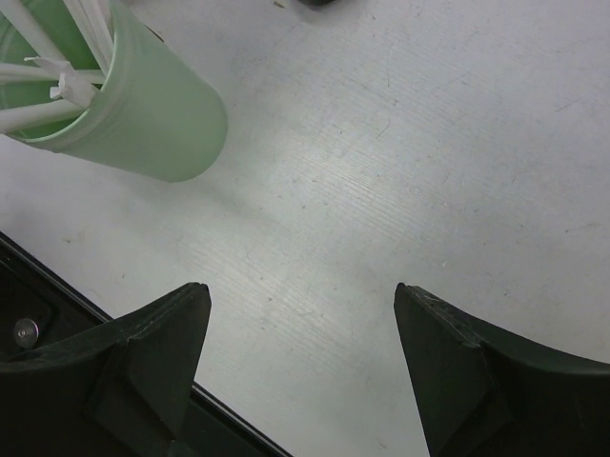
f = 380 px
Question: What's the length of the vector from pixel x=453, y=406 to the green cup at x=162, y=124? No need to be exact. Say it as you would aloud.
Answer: twenty-five centimetres

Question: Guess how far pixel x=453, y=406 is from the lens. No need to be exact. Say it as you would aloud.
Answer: nine centimetres

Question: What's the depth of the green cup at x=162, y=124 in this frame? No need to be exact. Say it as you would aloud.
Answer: twenty-seven centimetres

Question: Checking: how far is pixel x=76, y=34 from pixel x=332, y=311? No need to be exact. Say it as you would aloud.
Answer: twenty-nine centimetres

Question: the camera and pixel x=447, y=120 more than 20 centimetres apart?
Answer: yes

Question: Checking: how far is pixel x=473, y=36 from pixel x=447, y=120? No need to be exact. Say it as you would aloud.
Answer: seven centimetres

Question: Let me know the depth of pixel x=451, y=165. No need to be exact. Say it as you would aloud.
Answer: thirty-two centimetres

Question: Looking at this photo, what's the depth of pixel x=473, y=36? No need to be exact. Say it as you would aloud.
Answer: thirty-two centimetres

